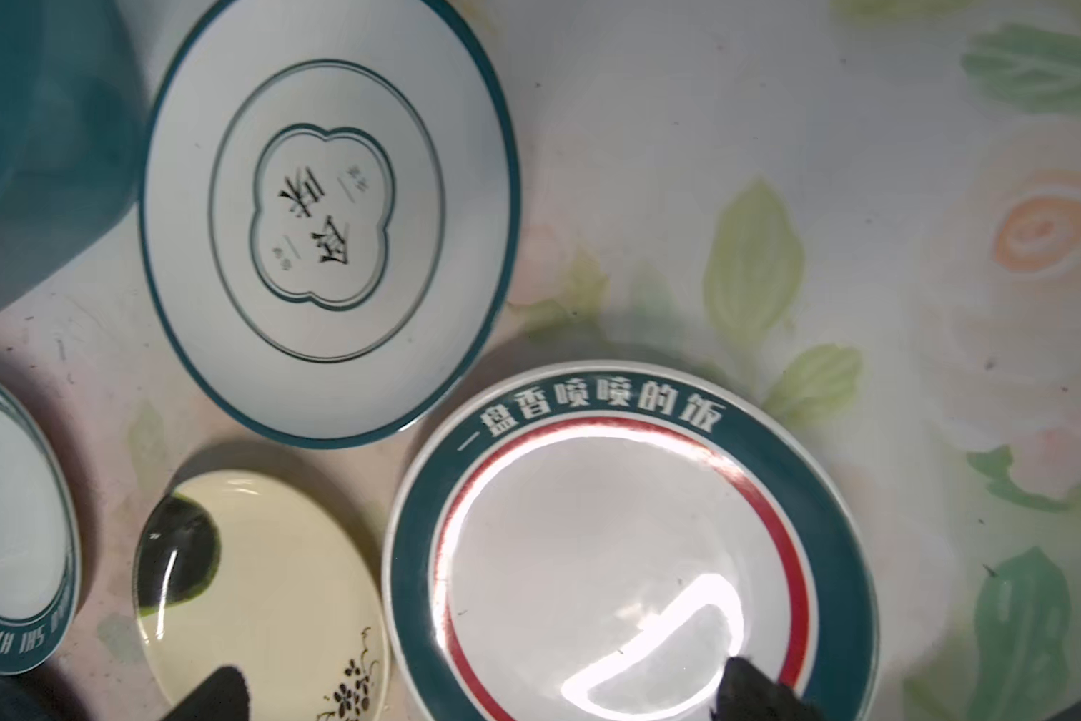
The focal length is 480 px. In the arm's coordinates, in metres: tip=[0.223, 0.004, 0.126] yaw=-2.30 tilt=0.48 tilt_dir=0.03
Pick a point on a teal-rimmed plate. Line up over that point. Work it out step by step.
Teal-rimmed plate: pixel (622, 536)
Going straight down, the gripper lands at: (561, 500)
Gap right in the image ~ 0.026 m
Gap up in the image ~ -0.012 m
Image right, in the arm's axes = (cos(yaw), sin(yaw)) = (cos(-2.30), sin(-2.30)) = (-0.666, -0.746)
Image up, in the arm's axes = (-sin(yaw), cos(yaw)) = (0.746, -0.666)
Move = gap right * image right + gap up * image up = 0.026 * (-0.666, -0.746) + (-0.012) * (0.746, -0.666) = (-0.026, -0.011) m
New position = tip + move = (0.223, 0.004) + (-0.026, -0.011) = (0.197, -0.007) m
Distance to move = sqrt((-0.026)**2 + (-0.011)**2) = 0.028 m
Lined up before moving (within 0.02 m)? 0.028 >= 0.02, so no
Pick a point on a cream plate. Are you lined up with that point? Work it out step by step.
Cream plate: pixel (255, 592)
Going straight down, the gripper lands at: (561, 500)
Gap right in the image ~ -0.158 m
Gap up in the image ~ -0.059 m
Image right, in the arm's axes = (cos(yaw), sin(yaw)) = (cos(-2.30), sin(-2.30)) = (-0.666, -0.746)
Image up, in the arm's axes = (-sin(yaw), cos(yaw)) = (0.746, -0.666)
Move = gap right * image right + gap up * image up = -0.158 * (-0.666, -0.746) + (-0.059) * (0.746, -0.666) = (0.061, 0.157) m
New position = tip + move = (0.223, 0.004) + (0.061, 0.157) = (0.284, 0.161) m
Distance to move = sqrt(0.061**2 + 0.157**2) = 0.168 m
Lined up (within 0.02 m)? 0.168 >= 0.02, so no
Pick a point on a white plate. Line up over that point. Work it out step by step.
White plate: pixel (331, 196)
Going straight down, the gripper lands at: (561, 500)
Gap right in the image ~ -0.104 m
Gap up in the image ~ 0.124 m
Image right, in the arm's axes = (cos(yaw), sin(yaw)) = (cos(-2.30), sin(-2.30)) = (-0.666, -0.746)
Image up, in the arm's axes = (-sin(yaw), cos(yaw)) = (0.746, -0.666)
Move = gap right * image right + gap up * image up = -0.104 * (-0.666, -0.746) + 0.124 * (0.746, -0.666) = (0.162, -0.005) m
New position = tip + move = (0.223, 0.004) + (0.162, -0.005) = (0.385, -0.001) m
Distance to move = sqrt(0.162**2 + (-0.005)**2) = 0.162 m
Lined up before moving (within 0.02 m)? 0.162 >= 0.02, so no
